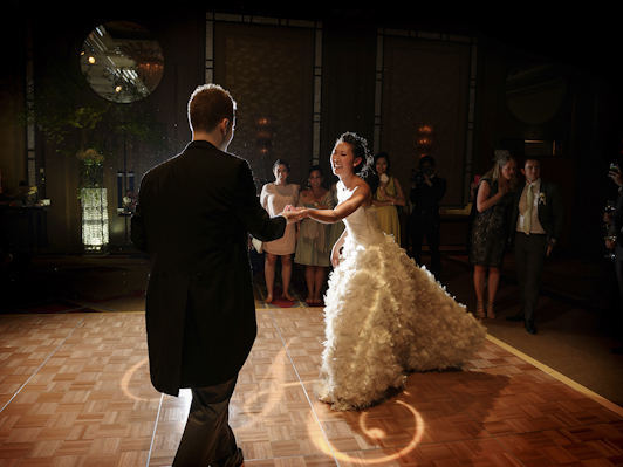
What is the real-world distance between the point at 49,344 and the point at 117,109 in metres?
5.03

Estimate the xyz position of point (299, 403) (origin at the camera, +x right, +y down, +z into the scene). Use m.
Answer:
(-0.07, 0.97, 2.69)

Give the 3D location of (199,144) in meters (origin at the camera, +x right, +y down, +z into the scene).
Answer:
(-0.39, -0.31, 1.66)

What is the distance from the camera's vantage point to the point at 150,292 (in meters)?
1.69

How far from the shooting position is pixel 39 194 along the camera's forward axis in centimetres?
763

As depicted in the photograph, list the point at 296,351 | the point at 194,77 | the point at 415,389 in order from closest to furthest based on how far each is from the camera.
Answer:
the point at 415,389
the point at 296,351
the point at 194,77

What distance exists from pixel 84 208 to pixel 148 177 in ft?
20.5

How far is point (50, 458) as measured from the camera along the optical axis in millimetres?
2082

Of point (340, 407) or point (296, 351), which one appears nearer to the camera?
point (340, 407)

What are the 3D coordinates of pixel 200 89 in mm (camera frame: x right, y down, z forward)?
(-403, -524, 1712)

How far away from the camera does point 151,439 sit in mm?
2272

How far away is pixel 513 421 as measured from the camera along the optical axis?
2546 mm

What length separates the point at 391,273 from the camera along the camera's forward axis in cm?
276

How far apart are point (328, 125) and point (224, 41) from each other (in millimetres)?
2281

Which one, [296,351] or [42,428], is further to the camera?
[296,351]

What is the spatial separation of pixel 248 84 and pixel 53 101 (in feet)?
10.2

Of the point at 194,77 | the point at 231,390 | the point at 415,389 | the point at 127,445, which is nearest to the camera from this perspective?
the point at 231,390

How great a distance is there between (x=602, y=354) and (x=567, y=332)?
49 cm

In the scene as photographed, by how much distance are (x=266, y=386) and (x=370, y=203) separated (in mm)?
1300

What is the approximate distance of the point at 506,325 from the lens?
14.1 ft

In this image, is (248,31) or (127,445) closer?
(127,445)

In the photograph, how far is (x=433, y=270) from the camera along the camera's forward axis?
18.1 feet

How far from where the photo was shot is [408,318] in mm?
2788
